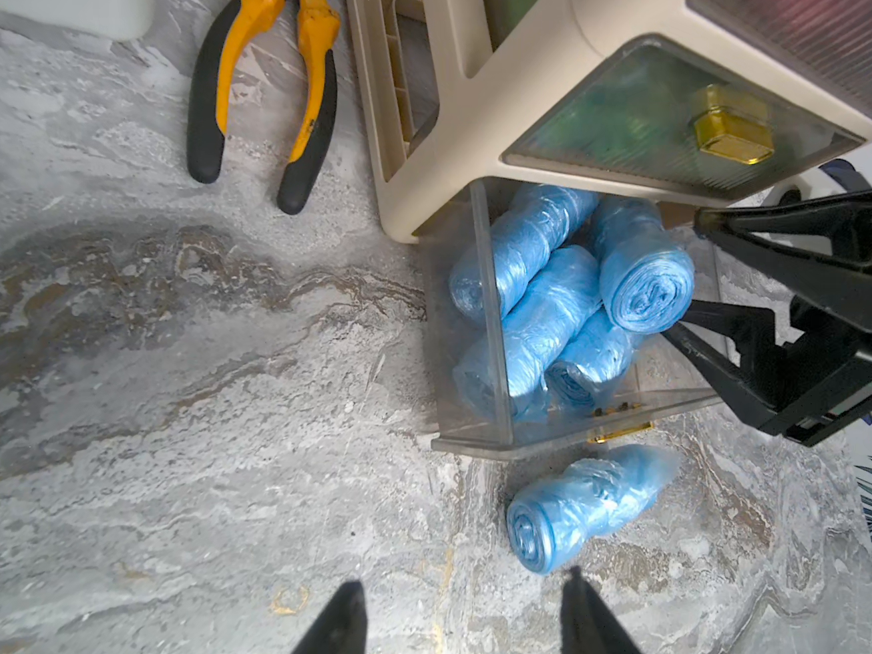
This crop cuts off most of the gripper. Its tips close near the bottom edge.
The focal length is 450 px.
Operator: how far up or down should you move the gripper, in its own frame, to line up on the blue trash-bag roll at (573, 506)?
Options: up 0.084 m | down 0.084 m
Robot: down 0.084 m
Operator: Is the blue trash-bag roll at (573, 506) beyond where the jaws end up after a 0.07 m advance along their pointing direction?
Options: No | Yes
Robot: Yes
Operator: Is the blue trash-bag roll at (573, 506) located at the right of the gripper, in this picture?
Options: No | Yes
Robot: Yes
